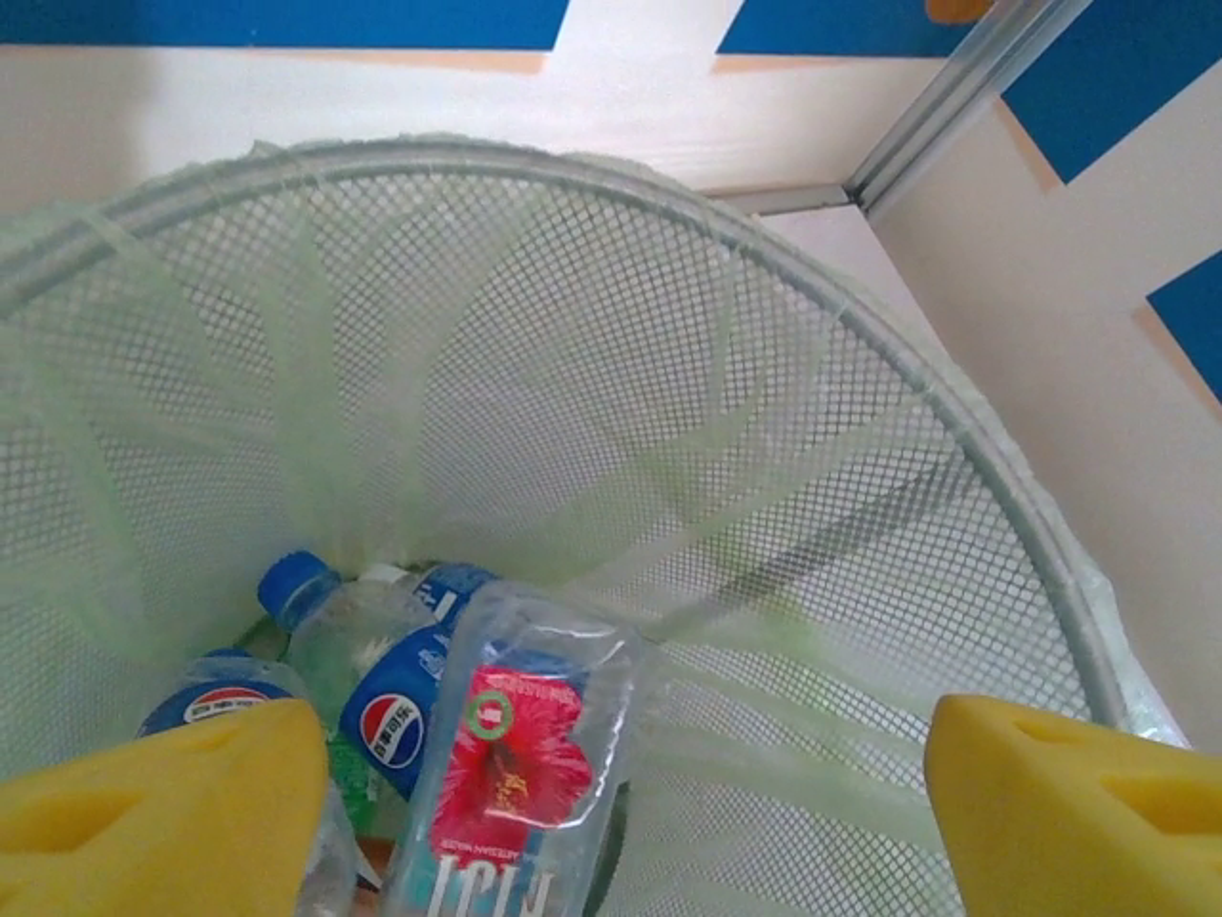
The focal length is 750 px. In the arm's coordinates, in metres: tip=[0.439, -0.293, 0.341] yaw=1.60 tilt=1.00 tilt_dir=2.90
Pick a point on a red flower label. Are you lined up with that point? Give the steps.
Red flower label: at (506, 765)
Where the gripper would land if it went straight down: (442, 806)
Gap right in the picture ≈ 0.015 m
Gap up in the picture ≈ 0.010 m
Picture right, in the arm's axes = (cos(yaw), sin(yaw)) = (cos(1.60), sin(1.60)) = (-0.029, 1.000)
Picture up, in the arm's axes = (-sin(yaw), cos(yaw)) = (-1.000, -0.029)
Move = gap right × picture right + gap up × picture up = 0.015 × (-0.029, 1.000) + 0.010 × (-1.000, -0.029) = (-0.010, 0.015) m
New position = tip + move = (0.439, -0.293) + (-0.010, 0.015) = (0.429, -0.278) m
Length of the move = √((-0.010)² + 0.015²) = 0.018 m
Lined up (within 0.02 m)? 0.018 < 0.02, so yes
